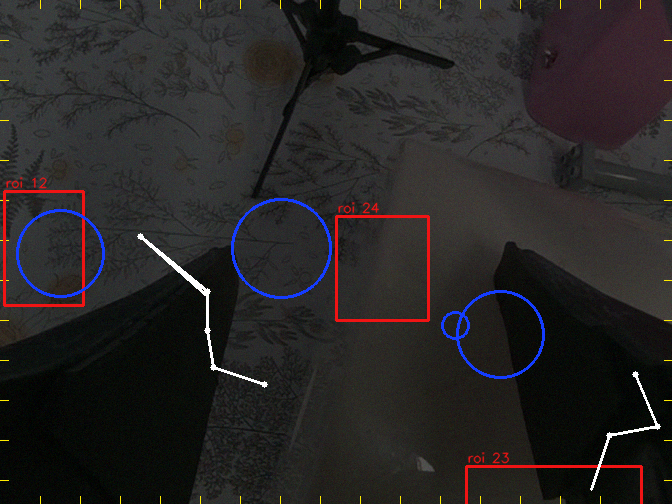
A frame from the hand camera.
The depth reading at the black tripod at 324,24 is 36.7 cm.
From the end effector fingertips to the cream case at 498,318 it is 3.8 cm.
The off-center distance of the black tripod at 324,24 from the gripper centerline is 2.9 cm left.
